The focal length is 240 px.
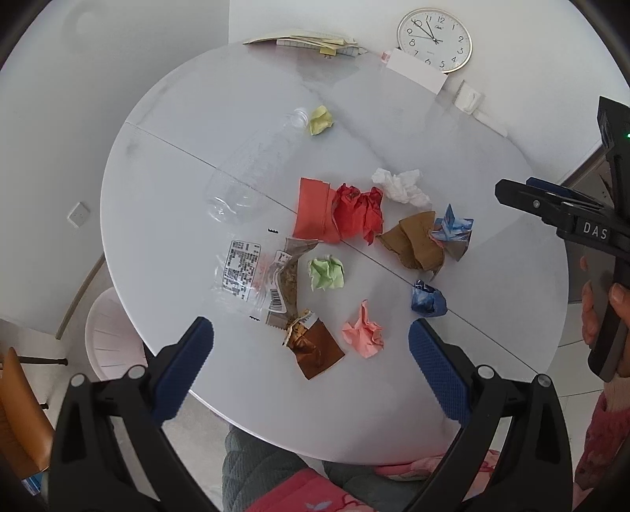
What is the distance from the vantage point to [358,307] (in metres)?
0.261

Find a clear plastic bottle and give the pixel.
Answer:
(252, 174)

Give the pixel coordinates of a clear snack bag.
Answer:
(252,274)

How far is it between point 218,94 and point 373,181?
35.0 cm

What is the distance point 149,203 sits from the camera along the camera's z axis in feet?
0.877

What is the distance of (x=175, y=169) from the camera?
29.4 cm

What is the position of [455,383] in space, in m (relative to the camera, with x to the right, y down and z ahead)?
(0.051, 0.044, 0.064)

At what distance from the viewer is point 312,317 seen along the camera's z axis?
22.9 cm

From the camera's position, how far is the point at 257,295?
0.672ft

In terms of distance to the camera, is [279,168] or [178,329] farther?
[279,168]

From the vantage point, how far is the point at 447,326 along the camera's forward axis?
0.268 m

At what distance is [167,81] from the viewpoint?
39.1cm

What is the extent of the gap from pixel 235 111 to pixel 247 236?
0.257m

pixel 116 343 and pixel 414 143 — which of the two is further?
pixel 116 343

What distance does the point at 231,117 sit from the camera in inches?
13.83

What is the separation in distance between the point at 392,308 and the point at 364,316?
5.4cm

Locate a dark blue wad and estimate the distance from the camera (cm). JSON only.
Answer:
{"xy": [428, 302], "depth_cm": 25.8}

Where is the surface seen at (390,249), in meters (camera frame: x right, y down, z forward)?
(0.096, -0.008, 0.282)

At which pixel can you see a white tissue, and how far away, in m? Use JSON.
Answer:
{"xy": [402, 186], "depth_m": 0.311}

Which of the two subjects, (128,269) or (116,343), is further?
(116,343)

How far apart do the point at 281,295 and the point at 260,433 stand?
0.477ft

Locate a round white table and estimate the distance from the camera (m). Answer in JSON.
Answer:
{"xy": [394, 119], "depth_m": 0.427}

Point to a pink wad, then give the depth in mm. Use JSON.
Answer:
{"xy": [365, 333], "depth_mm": 234}
